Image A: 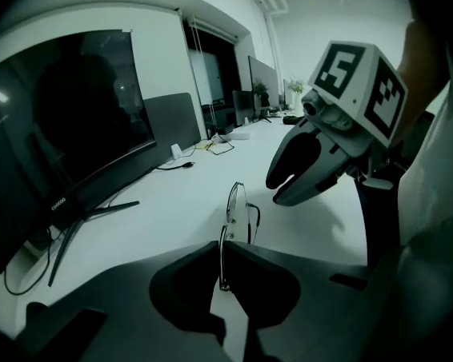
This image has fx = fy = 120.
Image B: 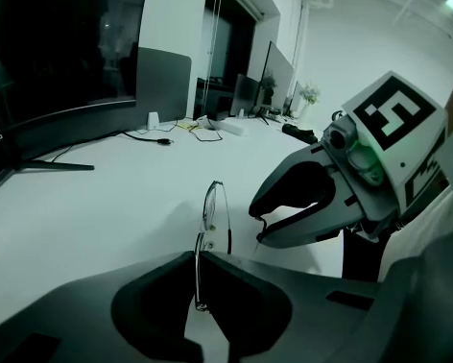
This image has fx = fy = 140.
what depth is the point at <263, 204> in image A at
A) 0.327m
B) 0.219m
B
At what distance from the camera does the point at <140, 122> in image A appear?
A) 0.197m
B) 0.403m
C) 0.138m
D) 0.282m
D
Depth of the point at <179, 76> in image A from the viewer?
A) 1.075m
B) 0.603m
B
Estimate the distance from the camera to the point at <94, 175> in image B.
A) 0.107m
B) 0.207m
B
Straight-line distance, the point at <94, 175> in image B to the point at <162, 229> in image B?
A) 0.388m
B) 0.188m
B
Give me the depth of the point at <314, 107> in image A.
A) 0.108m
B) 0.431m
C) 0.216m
A
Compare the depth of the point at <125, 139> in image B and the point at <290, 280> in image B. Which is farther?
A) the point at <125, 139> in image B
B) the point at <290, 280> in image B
A
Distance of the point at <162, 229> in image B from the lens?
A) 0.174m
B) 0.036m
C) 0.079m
A
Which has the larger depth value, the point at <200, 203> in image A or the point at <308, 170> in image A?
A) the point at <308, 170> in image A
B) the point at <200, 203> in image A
B
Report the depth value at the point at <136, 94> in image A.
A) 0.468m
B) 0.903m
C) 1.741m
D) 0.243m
D
